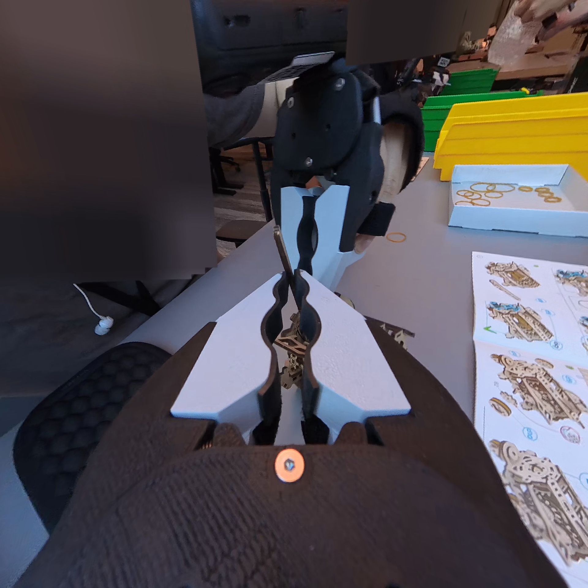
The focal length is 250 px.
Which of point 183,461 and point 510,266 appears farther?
point 510,266

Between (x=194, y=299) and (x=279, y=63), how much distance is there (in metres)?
0.274

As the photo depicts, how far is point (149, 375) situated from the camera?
228mm

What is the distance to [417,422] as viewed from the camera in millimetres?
62

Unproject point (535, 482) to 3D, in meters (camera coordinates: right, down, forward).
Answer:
(0.151, 0.118, 0.155)

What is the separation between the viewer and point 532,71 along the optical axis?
1.237 metres

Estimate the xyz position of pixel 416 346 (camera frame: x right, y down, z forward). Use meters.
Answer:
(0.117, 0.051, 0.237)

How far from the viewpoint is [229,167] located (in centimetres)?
338.2

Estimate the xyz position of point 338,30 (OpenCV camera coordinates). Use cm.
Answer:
(2.3, -13.4, 12.5)

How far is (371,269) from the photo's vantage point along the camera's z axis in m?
0.331

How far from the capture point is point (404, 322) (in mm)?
259

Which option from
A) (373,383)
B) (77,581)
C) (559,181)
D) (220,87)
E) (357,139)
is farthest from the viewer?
(559,181)

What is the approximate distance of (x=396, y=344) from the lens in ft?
0.277

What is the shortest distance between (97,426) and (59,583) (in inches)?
8.39

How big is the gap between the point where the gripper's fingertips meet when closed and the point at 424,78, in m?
1.269

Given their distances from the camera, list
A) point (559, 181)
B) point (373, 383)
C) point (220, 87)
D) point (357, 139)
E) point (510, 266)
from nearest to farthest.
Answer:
point (373, 383) → point (220, 87) → point (357, 139) → point (510, 266) → point (559, 181)

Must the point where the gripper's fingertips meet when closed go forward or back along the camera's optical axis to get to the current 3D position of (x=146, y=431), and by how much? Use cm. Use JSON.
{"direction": "back", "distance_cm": 9.3}

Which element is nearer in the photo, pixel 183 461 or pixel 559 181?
pixel 183 461

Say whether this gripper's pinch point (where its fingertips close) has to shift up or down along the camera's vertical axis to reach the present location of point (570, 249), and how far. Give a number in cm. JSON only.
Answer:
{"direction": "up", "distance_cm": 4.3}

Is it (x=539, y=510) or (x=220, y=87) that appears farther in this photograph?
(x=539, y=510)

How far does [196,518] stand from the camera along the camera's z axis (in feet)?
0.142

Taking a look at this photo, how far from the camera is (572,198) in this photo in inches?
15.24

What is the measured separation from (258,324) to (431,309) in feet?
0.787

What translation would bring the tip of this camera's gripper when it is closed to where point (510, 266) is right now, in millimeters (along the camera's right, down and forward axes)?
(267, -21, 149)

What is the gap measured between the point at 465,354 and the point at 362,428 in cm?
21.8

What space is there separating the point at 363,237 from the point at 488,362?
153 mm

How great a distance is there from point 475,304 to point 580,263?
159 mm
